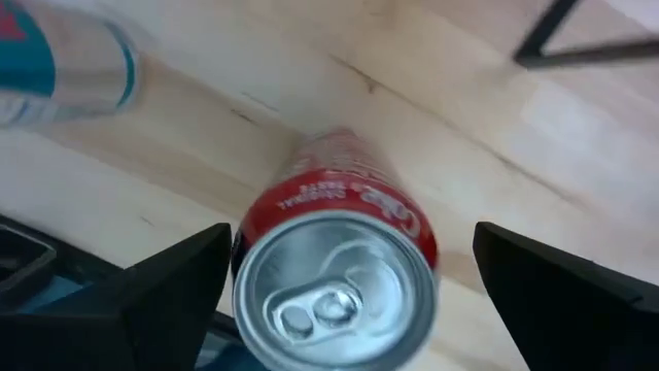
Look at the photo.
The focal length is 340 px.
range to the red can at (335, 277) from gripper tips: 2.6 centimetres
